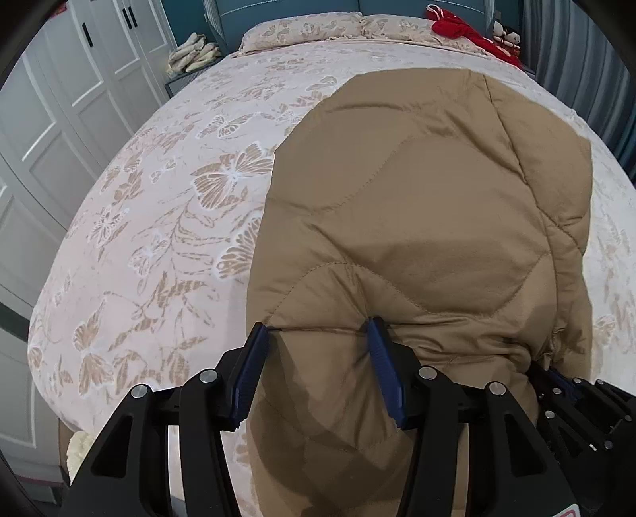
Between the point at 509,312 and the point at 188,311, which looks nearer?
the point at 509,312

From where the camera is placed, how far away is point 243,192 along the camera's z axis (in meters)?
0.29

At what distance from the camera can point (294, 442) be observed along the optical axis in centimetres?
10.1

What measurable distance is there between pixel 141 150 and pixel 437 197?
2.167 feet

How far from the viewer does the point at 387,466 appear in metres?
0.09

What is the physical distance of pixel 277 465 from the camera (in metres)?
0.10

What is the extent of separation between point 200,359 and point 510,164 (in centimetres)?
26.4

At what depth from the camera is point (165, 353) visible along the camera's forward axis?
0.648 feet

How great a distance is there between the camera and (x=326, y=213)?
0.12m

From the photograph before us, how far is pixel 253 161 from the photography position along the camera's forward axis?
0.33 metres

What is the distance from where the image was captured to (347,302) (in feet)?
0.38

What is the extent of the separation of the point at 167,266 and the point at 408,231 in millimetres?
265

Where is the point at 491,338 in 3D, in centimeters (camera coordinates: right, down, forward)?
(8.2, 3.4, 9.4)

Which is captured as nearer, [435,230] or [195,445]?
[195,445]

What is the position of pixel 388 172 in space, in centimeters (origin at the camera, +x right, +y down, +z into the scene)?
(3.2, -4.4, 10.6)

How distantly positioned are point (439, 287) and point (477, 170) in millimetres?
58

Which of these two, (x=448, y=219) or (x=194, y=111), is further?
(x=194, y=111)
